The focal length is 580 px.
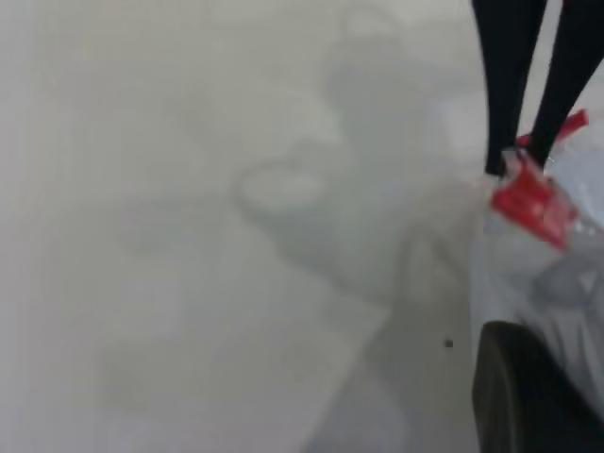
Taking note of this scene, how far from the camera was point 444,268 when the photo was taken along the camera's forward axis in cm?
31.0

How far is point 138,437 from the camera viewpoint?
24.7 cm

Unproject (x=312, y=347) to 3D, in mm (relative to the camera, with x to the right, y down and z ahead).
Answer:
(2, 55, 277)

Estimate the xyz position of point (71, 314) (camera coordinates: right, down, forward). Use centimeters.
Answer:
(-11.2, 3.9, 27.6)

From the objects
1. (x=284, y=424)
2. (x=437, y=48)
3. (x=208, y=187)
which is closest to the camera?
(x=284, y=424)

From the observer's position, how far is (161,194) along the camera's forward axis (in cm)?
31.9

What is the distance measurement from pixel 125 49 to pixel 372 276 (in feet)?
0.73

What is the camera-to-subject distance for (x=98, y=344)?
270 mm

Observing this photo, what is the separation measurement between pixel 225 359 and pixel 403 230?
12.1 centimetres

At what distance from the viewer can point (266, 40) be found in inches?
15.68

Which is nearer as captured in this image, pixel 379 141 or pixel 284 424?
pixel 284 424

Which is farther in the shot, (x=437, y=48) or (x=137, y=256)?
(x=437, y=48)

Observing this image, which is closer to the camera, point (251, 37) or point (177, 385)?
point (177, 385)

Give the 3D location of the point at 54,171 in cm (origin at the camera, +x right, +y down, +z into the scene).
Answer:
(-13.9, -3.4, 32.0)

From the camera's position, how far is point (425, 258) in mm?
313

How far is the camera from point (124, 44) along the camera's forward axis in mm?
382

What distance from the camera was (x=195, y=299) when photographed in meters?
0.29

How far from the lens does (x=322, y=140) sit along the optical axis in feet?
1.16

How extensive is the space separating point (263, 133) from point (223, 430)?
0.18 metres

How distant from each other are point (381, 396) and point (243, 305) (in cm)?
7.9

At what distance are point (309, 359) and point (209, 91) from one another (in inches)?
7.39

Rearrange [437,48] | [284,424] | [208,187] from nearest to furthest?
[284,424] → [208,187] → [437,48]

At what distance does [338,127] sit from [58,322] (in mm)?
194
